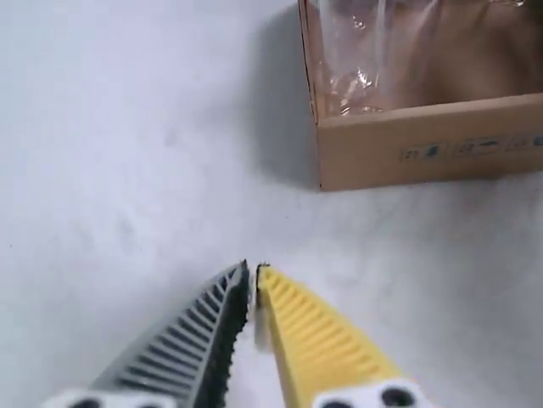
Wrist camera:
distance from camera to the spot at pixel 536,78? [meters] About 0.196 meters
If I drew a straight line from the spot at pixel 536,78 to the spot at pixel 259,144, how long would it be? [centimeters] About 14.6 centimeters
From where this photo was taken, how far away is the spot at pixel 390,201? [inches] About 7.0 inches
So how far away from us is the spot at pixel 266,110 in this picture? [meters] About 0.215 meters
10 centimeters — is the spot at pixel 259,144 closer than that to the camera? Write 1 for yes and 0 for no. 0
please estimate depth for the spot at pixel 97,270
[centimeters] About 19.1 centimeters
